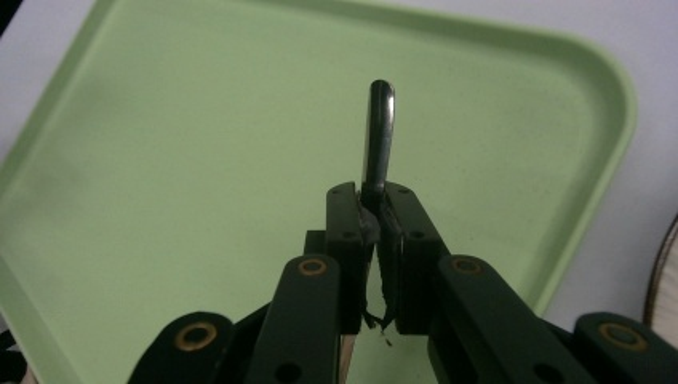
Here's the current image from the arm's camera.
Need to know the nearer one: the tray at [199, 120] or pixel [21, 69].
The tray at [199, 120].
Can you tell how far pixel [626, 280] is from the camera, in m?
Around 0.115 m.
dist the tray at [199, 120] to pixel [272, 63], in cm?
Around 6.0 cm.
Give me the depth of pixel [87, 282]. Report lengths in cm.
Around 22.8 cm.
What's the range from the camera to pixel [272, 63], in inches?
Around 8.0 in.
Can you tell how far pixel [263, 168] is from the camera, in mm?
Around 189 mm.
